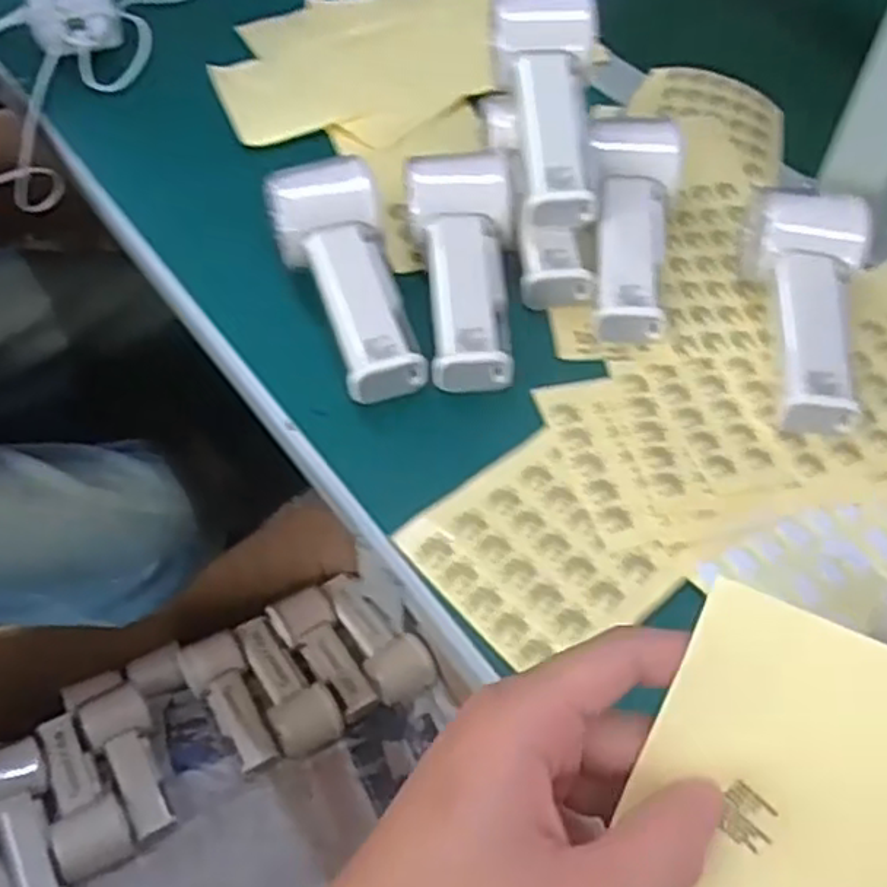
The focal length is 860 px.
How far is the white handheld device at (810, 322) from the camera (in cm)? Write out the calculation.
Opposite edges: (813, 191), (793, 432)
True span ≈ 13.1 cm
Span in pixels = √((813 - 793)² + (432 - 191)²) = 242 px
Depth = focal length · true span / span in pixels = 860 · 13.1 / 242 = 46.6 cm
